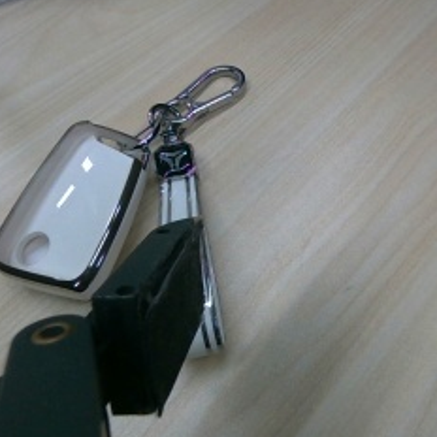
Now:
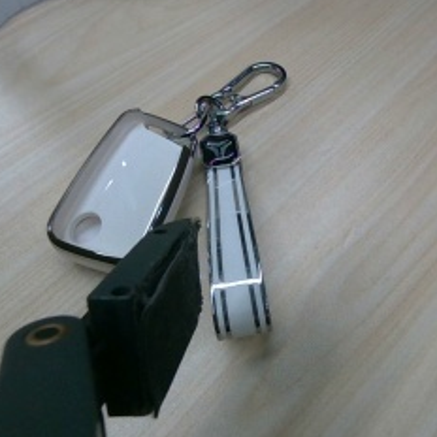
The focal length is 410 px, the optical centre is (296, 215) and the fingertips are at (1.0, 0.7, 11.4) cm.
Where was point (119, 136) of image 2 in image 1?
[69, 150]
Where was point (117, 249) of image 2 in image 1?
[67, 271]
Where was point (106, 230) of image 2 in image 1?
[55, 251]
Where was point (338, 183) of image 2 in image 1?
[298, 190]
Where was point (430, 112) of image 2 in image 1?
[394, 111]
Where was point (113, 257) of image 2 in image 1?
[60, 279]
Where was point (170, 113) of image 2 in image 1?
[123, 124]
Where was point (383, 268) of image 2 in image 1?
[344, 277]
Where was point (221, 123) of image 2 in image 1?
[177, 131]
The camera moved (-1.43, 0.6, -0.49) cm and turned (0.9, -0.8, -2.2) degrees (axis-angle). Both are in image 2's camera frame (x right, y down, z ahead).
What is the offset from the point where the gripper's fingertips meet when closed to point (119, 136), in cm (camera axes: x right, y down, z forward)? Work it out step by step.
In image 1: (69, 150)
Lens distortion: small
Corrected for the turn = (69, 150) rotated by (-0.9, 0.8, 2.2) degrees = (79, 149)
Parallax in x = 79 - 119 = -40 px
Pixels from centre = 79 - 296 = -217 px
Depth = (focal length × move right - pixels from centre × move ahead) / parallax = (410 × (-1.43) - (-217) × (-0.49)) / (-40) = (-586.3 - 106.33) / (-40) = -692.63 / (-40) = 17.3 cm
Right of the camera = (x - centre x) × depth / focal length = (119 - 296) × 17.3 / 410 = -7.5 cm
Down from the camera = (y - centre y) × depth / focal length = (136 - 215) × 17.3 / 410 = -3.3 cm
From the fingertips = (right, down, depth) - fingertips = (-7.5, -3.3, 17.3) - (1.0, 0.7, 11.4) = (-8.5, -4.0, 5.9) cm
Would the fingertips close on that exact spot? no
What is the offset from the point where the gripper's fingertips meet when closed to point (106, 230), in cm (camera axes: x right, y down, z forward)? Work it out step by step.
In image 1: (55, 251)
Lens distortion: small
Corrected for the turn = (55, 251) rotated by (-0.9, 0.8, 2.2) degrees = (61, 248)
Parallax in x = 61 - 106 = -45 px
Pixels from centre = 61 - 296 = -235 px
Depth = (focal length × move right - pixels from centre × move ahead) / parallax = (410 × (-1.43) - (-235) × (-0.49)) / (-45) = (-586.3 - 115.15) / (-45) = -701.45 / (-45) = 15.6 cm
Right of the camera = (x - centre x) × depth / focal length = (106 - 296) × 15.6 / 410 = -7.2 cm
Down from the camera = (y - centre y) × depth / focal length = (230 - 215) × 15.6 / 410 = 0.6 cm
From the fingertips = (right, down, depth) - fingertips = (-7.2, 0.6, 15.6) - (1.0, 0.7, 11.4) = (-8.2, -0.1, 4.2) cm
Would the fingertips close on that exact spot? no
